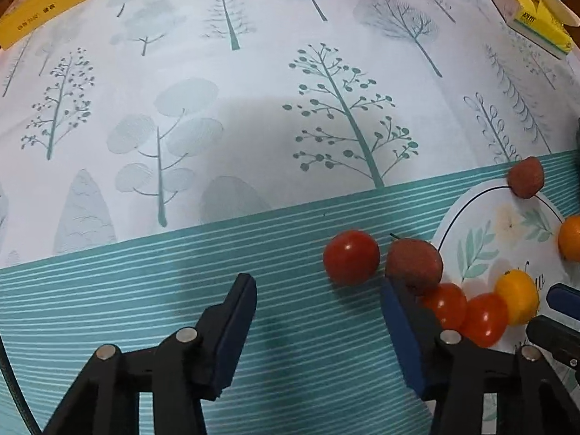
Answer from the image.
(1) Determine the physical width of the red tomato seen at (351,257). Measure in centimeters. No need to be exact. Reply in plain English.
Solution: A gripper closing on the red tomato seen at (351,257) needs an opening of about 3 cm.
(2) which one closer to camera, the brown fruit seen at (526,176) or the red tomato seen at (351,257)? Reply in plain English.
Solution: The nearer to the camera, of the brown fruit seen at (526,176) and the red tomato seen at (351,257), is the red tomato.
